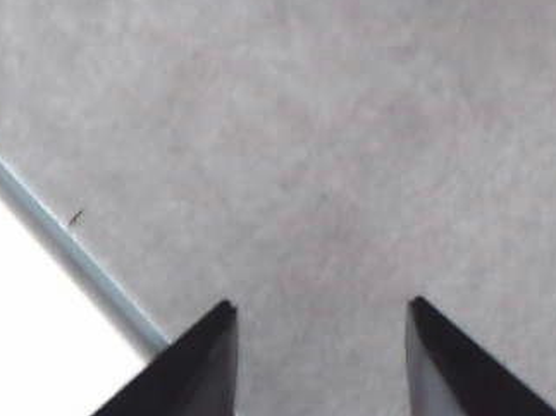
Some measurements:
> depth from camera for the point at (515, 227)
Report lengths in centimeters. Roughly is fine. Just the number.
28
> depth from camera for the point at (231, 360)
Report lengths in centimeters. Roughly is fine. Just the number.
11
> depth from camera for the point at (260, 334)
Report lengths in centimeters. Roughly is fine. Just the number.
31
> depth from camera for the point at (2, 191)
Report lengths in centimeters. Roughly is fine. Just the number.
38
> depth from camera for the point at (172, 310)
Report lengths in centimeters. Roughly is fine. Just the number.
33
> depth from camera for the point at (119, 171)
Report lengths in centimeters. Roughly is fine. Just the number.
35
